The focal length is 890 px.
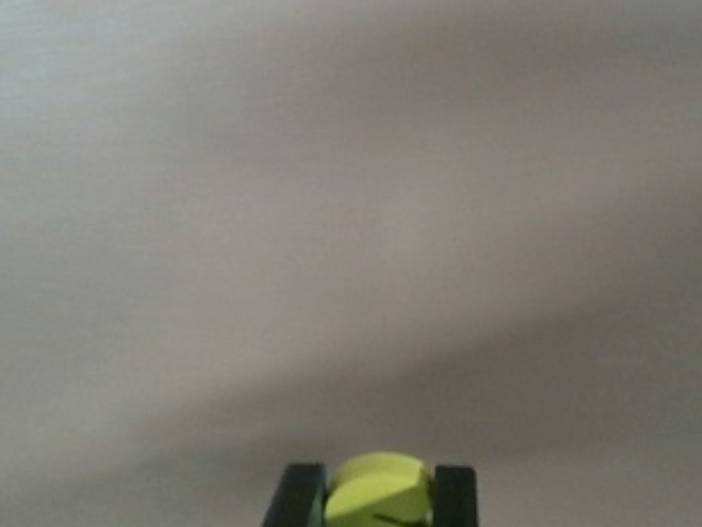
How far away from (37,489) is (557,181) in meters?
0.136

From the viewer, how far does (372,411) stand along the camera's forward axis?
0.666 ft

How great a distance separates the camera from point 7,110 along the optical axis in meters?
0.186

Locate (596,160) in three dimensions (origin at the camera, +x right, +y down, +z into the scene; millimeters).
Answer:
(53, -22, 185)

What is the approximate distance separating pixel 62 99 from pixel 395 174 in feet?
0.229

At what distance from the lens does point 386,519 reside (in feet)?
0.501

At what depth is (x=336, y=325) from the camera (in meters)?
0.197

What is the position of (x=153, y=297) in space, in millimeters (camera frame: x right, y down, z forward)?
(-42, 7, 197)

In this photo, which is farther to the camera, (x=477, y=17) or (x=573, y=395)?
(x=573, y=395)

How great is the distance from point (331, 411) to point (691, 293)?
0.085m

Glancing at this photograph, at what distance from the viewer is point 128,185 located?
7.46 inches

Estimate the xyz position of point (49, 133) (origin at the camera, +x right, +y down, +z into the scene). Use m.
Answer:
(-0.062, -0.027, 0.187)

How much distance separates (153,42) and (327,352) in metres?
0.076

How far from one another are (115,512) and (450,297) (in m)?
0.092

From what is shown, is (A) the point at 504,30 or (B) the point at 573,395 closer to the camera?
(A) the point at 504,30

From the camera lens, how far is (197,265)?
0.637 feet

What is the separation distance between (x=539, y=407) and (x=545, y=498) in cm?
2.4

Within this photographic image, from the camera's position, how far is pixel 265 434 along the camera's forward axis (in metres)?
0.205

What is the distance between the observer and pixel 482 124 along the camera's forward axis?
7.22 inches

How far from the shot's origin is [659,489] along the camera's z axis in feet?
0.681
